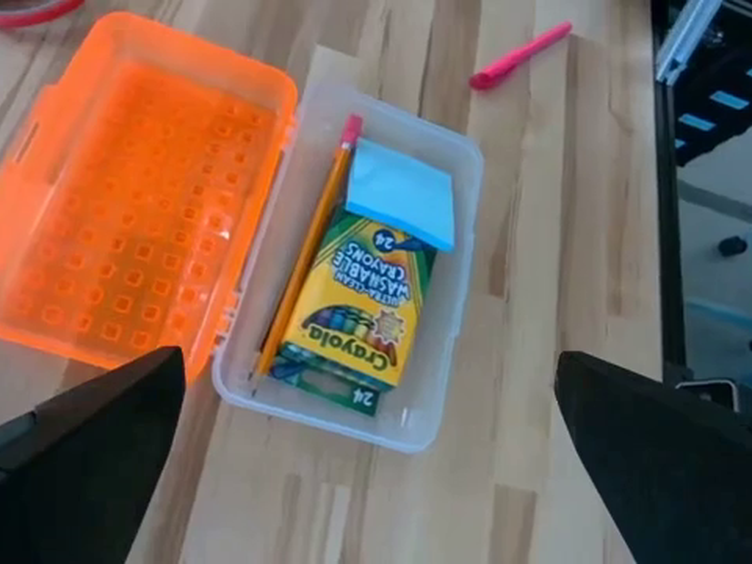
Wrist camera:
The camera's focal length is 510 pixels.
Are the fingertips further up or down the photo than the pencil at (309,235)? down
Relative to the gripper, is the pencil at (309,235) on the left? yes
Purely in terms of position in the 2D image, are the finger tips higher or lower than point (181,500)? higher
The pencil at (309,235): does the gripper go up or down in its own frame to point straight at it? down
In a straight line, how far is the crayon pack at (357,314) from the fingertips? 0.192 m
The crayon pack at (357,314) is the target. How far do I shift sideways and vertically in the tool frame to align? 0.003 m to the right; 0.063 m down
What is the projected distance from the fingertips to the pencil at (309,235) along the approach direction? 0.220 m
